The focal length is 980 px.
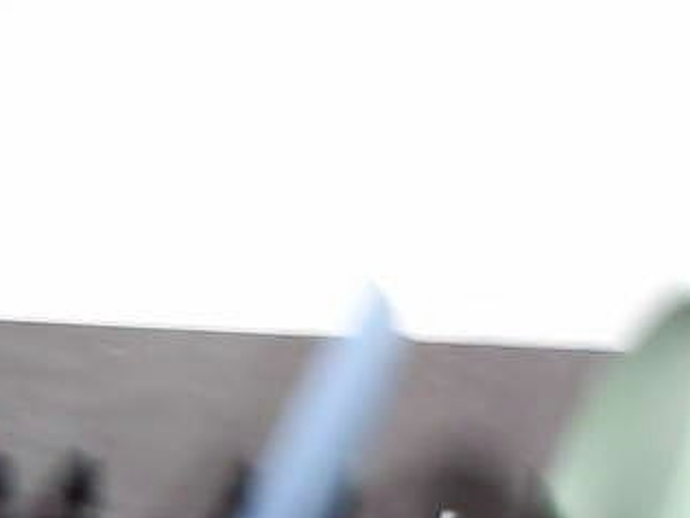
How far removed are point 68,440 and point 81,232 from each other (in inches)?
8.16

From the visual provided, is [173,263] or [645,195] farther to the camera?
[173,263]

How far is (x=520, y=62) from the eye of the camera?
2.333ft

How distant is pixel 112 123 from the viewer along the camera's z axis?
0.79 m

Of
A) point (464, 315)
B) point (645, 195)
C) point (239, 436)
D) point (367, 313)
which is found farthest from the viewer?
point (464, 315)

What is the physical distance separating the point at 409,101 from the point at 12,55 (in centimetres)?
29.8

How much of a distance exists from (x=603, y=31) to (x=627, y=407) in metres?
0.30

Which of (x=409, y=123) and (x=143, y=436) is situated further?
(x=409, y=123)

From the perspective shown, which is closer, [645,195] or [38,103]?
[645,195]

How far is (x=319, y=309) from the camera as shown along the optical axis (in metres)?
0.82

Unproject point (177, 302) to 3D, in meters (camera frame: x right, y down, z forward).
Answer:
(-0.138, 0.037, 0.840)

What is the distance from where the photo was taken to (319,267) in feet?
2.63

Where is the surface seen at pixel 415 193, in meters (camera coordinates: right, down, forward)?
(0.055, -0.050, 0.762)

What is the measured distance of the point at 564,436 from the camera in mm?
662

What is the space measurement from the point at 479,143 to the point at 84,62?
11.76 inches

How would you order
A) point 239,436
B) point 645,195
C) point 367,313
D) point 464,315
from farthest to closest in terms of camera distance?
point 464,315 > point 645,195 > point 239,436 > point 367,313

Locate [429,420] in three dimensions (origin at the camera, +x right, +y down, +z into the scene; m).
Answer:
(0.059, 0.115, 0.689)

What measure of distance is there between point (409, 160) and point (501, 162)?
0.227 ft

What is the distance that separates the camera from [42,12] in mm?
768

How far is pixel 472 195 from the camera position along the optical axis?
2.474 ft

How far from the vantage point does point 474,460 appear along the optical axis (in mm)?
641

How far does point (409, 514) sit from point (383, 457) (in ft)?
0.22

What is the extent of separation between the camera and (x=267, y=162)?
777 millimetres
